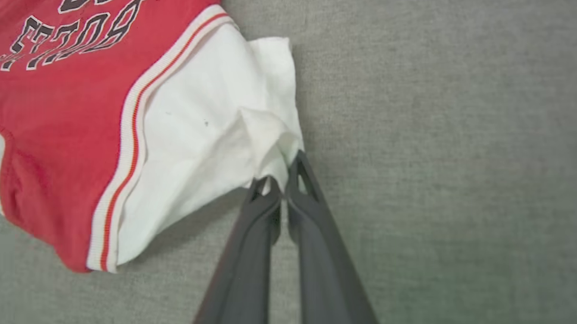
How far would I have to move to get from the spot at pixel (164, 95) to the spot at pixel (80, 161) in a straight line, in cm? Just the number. 6.4
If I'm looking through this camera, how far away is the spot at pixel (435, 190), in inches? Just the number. 4.7
